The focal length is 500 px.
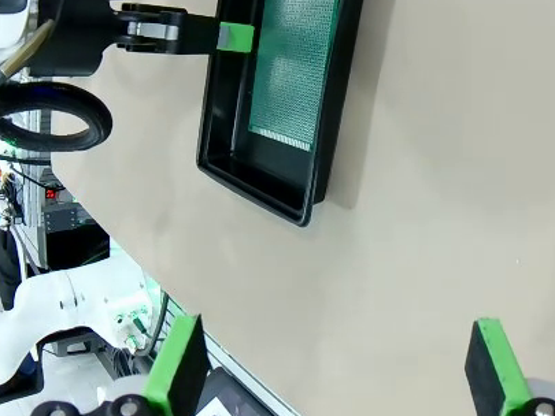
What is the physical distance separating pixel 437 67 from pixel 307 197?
0.386 feet

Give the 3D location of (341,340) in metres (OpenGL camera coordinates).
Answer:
(0.047, -0.099, -0.355)

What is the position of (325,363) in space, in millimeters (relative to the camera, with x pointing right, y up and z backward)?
(36, -123, -374)

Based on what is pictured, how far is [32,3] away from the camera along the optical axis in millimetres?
257

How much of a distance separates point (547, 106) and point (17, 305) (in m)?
0.861

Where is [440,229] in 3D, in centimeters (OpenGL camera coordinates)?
(9.7, -1.3, -28.0)

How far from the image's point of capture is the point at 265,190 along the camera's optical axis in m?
0.361

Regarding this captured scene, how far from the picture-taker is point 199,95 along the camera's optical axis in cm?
45.9

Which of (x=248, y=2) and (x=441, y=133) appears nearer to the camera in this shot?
(x=441, y=133)

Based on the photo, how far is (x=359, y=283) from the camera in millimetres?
335

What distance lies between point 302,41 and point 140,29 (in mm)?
117

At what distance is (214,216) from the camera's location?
0.465 metres

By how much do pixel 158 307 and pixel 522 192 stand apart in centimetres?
78.7

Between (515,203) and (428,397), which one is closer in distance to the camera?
(515,203)

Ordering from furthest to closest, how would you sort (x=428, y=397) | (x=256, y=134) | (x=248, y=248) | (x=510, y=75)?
(x=248, y=248), (x=256, y=134), (x=428, y=397), (x=510, y=75)

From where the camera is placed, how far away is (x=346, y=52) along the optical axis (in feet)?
0.970

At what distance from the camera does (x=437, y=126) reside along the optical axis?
271mm

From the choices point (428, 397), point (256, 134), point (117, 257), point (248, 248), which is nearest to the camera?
point (428, 397)

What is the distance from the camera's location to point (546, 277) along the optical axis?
23.1cm

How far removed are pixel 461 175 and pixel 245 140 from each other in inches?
7.79

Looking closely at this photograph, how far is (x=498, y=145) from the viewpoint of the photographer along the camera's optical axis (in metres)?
0.244

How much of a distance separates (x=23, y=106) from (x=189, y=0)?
0.733 feet

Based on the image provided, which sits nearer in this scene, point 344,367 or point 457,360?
point 457,360
